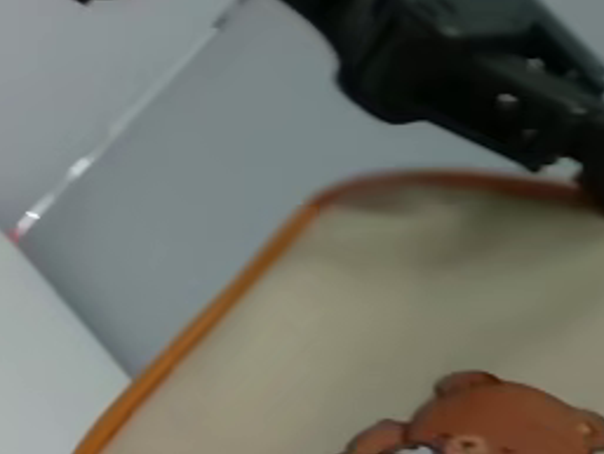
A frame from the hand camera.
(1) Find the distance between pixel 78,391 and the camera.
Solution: It's 787 millimetres away.
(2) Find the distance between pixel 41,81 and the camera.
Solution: It's 899 millimetres away.
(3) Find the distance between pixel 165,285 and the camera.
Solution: It's 879 millimetres away.
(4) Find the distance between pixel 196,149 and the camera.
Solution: It's 901 millimetres away.
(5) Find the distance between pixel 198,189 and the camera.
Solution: It's 890 millimetres away.
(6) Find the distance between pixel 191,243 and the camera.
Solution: It's 879 millimetres away.
